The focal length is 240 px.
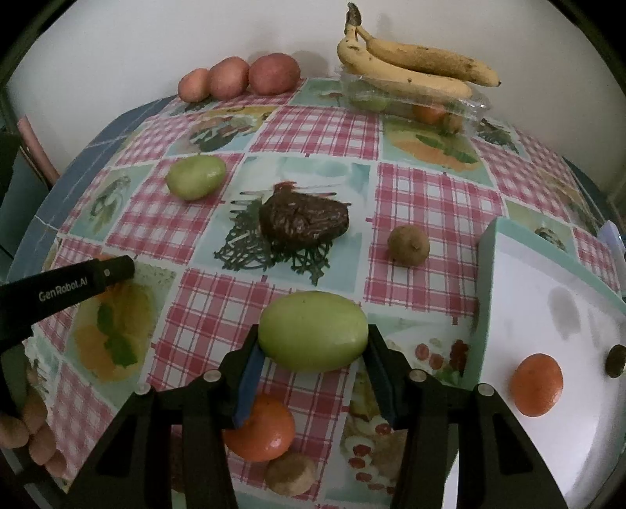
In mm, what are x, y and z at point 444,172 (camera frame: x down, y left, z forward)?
(-88, -121, 182)

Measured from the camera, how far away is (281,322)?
100 millimetres

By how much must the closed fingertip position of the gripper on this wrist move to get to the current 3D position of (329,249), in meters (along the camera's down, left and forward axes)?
(-0.049, -0.010, 0.029)

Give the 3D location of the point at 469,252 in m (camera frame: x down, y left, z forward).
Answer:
(-0.012, -0.117, 0.151)

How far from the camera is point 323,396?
11.7cm

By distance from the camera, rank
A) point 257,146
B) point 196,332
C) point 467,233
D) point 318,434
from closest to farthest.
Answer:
point 318,434, point 196,332, point 467,233, point 257,146

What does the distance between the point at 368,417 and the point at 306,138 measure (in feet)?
0.774

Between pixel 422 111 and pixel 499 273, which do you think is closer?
pixel 499 273

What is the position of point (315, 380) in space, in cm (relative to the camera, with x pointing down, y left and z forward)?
(6.0, -0.2, 12.1)

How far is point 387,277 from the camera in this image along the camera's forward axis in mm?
146

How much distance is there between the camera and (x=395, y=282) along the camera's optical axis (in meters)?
0.144

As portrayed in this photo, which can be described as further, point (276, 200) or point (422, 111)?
point (422, 111)

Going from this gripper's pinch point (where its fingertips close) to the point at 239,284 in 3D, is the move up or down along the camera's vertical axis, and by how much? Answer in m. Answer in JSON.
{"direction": "up", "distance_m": 0.027}

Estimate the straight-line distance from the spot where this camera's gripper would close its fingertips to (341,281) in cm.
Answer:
3.8

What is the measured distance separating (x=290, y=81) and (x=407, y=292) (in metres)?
0.337

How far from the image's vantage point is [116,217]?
0.637 ft

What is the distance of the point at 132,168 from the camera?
0.234 metres

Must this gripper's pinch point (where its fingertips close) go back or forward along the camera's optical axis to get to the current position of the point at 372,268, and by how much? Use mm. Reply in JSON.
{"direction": "forward", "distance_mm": 21}

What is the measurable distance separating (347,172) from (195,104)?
338 mm

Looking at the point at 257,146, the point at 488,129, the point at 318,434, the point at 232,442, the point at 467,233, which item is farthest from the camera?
the point at 488,129

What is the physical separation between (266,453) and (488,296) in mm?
138

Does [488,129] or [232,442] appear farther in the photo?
[488,129]

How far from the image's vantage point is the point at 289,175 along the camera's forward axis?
19.1 centimetres

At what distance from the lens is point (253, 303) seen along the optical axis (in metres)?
0.143

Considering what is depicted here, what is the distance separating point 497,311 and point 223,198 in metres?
0.229

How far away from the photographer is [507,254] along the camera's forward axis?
143 mm

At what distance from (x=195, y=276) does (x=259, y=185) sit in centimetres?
9.1
